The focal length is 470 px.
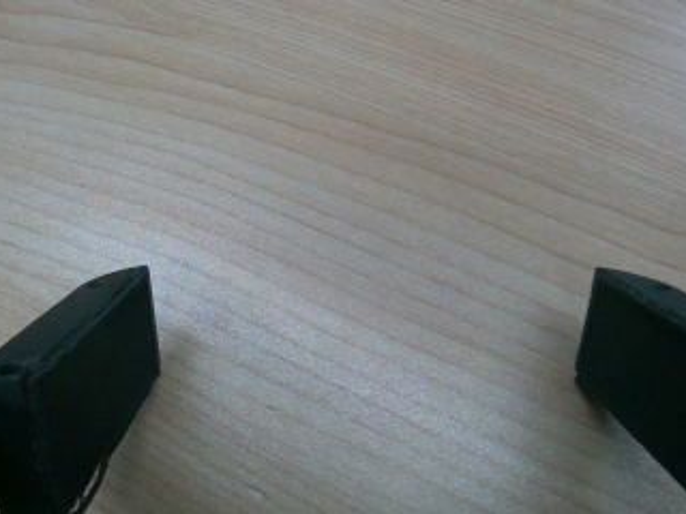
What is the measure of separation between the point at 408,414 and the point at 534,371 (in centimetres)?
2.9

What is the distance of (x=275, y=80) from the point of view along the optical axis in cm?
13.7

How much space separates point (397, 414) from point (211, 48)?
120mm

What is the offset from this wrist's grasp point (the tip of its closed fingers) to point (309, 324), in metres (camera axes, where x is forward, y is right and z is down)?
(-0.009, -0.012, 0.009)

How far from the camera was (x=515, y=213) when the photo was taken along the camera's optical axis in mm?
118

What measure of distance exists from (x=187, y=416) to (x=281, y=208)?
0.053 meters

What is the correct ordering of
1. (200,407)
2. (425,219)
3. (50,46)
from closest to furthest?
(200,407)
(425,219)
(50,46)

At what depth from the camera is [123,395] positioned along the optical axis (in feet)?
0.234

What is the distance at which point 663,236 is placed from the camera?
0.382 ft

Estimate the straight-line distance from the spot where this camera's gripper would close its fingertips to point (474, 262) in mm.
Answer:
27

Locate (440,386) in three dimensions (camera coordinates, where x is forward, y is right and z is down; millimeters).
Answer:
(98, 20, 27)

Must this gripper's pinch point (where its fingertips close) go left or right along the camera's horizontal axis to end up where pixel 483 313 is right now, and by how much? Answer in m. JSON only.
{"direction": "right", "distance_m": 0.027}

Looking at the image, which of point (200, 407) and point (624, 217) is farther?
point (624, 217)

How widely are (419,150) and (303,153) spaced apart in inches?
1.23

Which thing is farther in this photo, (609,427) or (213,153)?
(213,153)

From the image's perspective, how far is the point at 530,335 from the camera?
104 mm

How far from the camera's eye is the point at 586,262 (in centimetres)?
11.3

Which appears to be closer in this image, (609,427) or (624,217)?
(609,427)

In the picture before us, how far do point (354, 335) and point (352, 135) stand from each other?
5.7cm

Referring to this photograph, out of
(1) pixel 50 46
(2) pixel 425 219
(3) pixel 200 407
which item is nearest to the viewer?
(3) pixel 200 407

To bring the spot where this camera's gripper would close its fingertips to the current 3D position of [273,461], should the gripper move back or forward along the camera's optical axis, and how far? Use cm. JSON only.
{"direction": "back", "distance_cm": 2.2}

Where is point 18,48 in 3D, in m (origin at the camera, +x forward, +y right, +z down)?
(0.141, -0.102, -0.066)

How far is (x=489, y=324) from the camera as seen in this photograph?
105 millimetres

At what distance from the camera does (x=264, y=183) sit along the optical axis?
0.395 feet

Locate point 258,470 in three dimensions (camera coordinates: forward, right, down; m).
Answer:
(0.090, -0.017, 0.042)

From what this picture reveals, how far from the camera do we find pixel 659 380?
0.071 m
